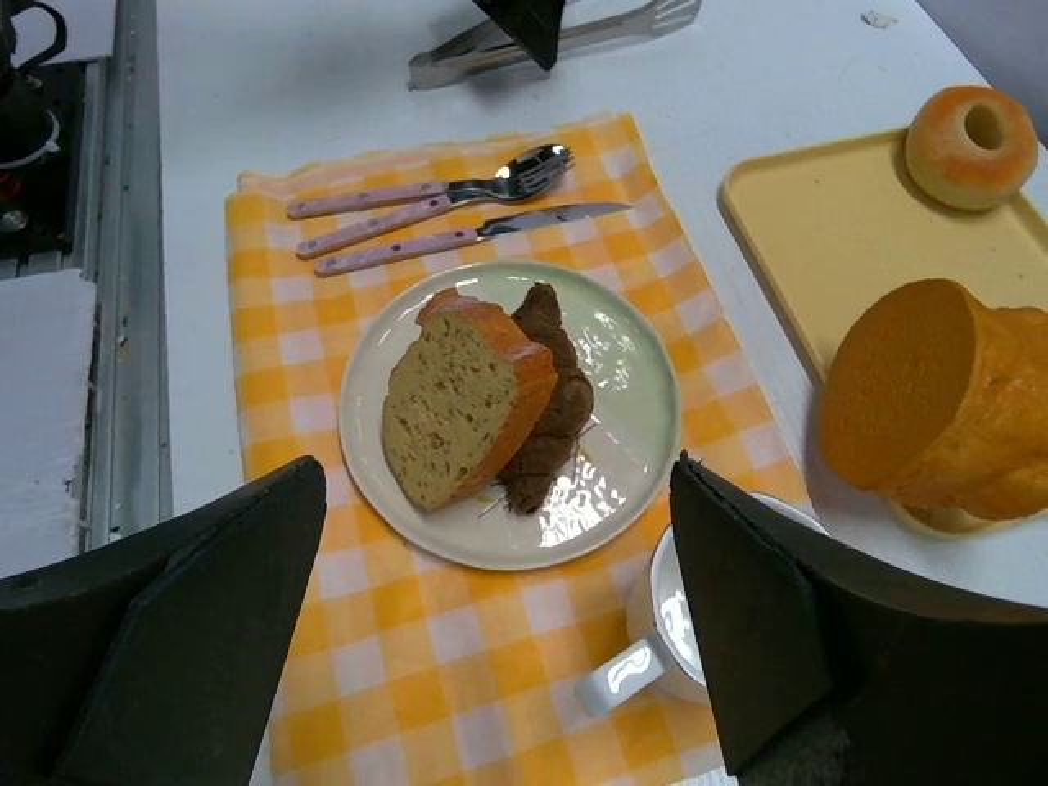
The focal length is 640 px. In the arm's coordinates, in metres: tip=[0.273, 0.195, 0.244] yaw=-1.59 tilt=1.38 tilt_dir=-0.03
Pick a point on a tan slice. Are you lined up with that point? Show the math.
Tan slice: pixel (470, 385)
Going straight down, the gripper lands at: (497, 628)
Gap right in the image ≈ -0.016 m
Gap up in the image ≈ 0.105 m
Image right, in the arm's axes = (cos(yaw), sin(yaw)) = (cos(-1.59), sin(-1.59)) = (-0.019, -1.000)
Image up, in the arm's axes = (-sin(yaw), cos(yaw)) = (1.000, -0.019)
Move = gap right × image right + gap up × image up = -0.016 × (-0.019, -1.000) + 0.105 × (1.000, -0.019) = (0.105, 0.014) m
Goal = tip + move = (0.273, 0.195) + (0.105, 0.014) = (0.378, 0.209) m
Length of the move = √(0.105² + 0.014²) = 0.106 m
Lined up (within 0.02 m)? 0.106 ≥ 0.02, so no
